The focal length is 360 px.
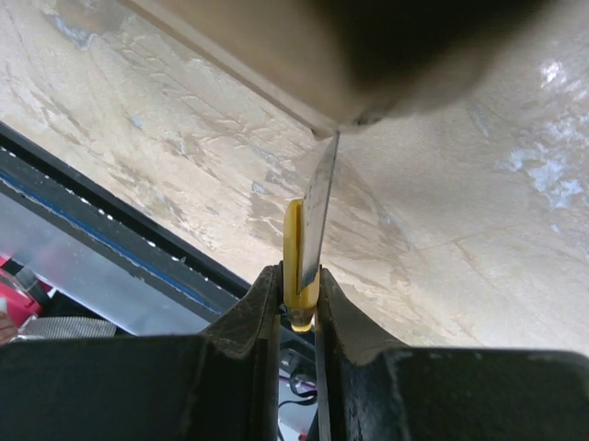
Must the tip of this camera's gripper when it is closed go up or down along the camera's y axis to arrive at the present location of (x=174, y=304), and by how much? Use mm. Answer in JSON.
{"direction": "down", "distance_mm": 76}

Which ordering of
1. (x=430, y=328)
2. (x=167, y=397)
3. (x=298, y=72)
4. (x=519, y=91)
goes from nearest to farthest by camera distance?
(x=167, y=397) < (x=519, y=91) < (x=298, y=72) < (x=430, y=328)

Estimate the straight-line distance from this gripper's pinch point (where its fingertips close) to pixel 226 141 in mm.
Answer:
73

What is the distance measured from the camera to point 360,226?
18.2 centimetres

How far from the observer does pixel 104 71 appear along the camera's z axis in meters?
0.173

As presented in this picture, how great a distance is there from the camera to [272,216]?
20.8cm

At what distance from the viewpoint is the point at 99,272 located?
46.4 centimetres

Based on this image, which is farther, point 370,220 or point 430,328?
point 430,328

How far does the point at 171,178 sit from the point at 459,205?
0.166 meters

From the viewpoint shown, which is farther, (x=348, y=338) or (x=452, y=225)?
(x=452, y=225)

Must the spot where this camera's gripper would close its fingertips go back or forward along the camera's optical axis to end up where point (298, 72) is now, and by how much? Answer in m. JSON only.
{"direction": "back", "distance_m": 0.021}

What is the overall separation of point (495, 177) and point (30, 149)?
1.074 ft

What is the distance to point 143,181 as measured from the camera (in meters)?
0.243

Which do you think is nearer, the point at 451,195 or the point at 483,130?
the point at 483,130

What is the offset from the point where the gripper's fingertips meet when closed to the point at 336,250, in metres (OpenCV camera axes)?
(0.021, -0.004, 0.058)

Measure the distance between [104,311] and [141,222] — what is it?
1.651 feet

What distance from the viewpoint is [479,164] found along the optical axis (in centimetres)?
12.6

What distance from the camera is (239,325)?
8.3 cm

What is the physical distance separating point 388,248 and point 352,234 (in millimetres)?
20

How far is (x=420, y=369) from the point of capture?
32 mm

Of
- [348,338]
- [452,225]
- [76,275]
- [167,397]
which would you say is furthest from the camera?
[76,275]

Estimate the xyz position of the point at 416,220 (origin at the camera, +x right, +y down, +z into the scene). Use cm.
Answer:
(5.1, -0.2, 16.1)

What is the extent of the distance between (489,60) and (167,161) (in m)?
0.172

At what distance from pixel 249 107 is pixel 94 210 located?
23.3 cm

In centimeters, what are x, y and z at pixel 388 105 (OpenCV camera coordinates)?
(3.0, -4.1, 12.3)

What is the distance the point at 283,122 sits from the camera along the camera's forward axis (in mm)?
150

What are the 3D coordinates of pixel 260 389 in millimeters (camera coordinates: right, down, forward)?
(-7, 30, 65)
